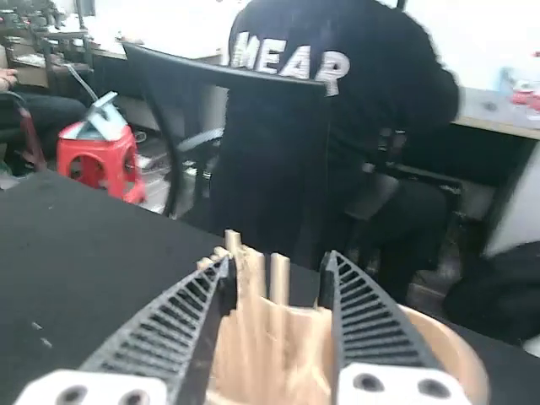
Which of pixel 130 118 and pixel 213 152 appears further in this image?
pixel 130 118

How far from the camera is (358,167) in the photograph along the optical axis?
2.661 feet

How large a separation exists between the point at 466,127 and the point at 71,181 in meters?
1.252

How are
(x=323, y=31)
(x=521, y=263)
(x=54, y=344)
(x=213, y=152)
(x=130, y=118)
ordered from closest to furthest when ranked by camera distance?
(x=54, y=344) → (x=323, y=31) → (x=213, y=152) → (x=521, y=263) → (x=130, y=118)

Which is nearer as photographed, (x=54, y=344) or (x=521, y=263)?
(x=54, y=344)

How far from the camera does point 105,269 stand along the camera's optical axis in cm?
46.3

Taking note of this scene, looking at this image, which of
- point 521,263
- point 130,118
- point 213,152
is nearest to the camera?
point 213,152

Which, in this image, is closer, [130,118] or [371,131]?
[371,131]

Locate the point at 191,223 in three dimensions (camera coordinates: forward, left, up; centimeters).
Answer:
(88.2, 17.1, -6.0)

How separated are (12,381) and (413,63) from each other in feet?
2.409

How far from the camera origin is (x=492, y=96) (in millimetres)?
1368

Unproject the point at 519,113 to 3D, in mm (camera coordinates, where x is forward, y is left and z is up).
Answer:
(1220, -807, 267)

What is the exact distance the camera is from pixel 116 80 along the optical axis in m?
1.674

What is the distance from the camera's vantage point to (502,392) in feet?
1.154

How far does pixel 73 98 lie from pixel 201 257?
4.464 ft

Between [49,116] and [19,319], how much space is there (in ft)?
4.077

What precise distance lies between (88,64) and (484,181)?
5.216 ft

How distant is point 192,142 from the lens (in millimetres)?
835

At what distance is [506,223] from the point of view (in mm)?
1299

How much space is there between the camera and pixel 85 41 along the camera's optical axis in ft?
4.920

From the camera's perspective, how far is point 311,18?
67.1 cm

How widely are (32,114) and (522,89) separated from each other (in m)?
1.742

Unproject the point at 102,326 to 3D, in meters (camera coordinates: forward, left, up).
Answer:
(0.393, 0.166, -0.132)
